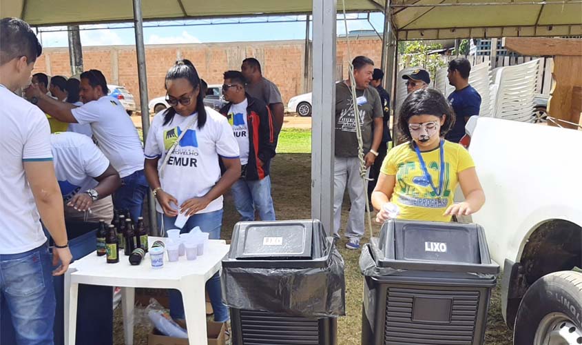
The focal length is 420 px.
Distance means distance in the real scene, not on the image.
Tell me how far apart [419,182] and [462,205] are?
0.23 metres

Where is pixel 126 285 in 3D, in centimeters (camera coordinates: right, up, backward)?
(-70, -48, -179)

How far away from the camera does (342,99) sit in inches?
154

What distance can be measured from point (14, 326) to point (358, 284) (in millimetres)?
2405

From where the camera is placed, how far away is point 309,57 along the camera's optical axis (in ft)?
59.8

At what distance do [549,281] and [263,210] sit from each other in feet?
7.68

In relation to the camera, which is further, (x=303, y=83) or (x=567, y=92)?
(x=303, y=83)

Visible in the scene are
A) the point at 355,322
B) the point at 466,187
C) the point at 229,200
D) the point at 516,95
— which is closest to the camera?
the point at 466,187

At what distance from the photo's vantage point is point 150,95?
64.5ft

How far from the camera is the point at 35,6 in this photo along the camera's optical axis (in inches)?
248

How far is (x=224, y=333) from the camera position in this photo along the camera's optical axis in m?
2.21

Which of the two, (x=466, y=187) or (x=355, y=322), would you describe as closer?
(x=466, y=187)

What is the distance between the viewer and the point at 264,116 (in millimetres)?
3631

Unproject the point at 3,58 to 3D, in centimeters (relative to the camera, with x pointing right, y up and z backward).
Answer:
(-106, 42, -156)

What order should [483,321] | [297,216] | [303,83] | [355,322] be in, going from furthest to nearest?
1. [303,83]
2. [297,216]
3. [355,322]
4. [483,321]

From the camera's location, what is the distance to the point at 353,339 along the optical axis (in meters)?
2.67

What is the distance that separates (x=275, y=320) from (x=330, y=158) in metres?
1.09

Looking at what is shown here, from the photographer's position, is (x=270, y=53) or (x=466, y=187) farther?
(x=270, y=53)

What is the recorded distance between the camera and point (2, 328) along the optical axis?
1.82 metres

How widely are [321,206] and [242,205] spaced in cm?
144

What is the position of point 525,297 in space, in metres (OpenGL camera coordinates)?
(1.07, -0.57, -1.92)

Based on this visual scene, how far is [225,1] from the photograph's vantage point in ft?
20.9

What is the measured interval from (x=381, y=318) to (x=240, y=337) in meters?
0.56
